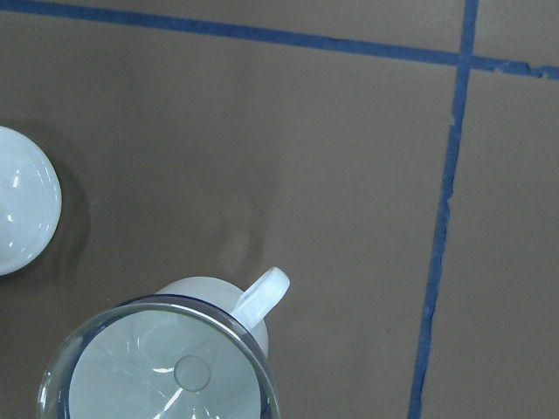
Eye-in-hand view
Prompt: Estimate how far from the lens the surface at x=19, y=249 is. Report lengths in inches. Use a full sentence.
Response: The surface at x=19, y=249 appears at a camera distance of 11.7 inches.

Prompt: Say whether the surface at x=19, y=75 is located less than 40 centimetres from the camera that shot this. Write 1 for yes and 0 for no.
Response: 1

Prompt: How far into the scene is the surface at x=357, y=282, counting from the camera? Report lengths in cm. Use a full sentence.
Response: The distance from the camera to the surface at x=357, y=282 is 31.5 centimetres.

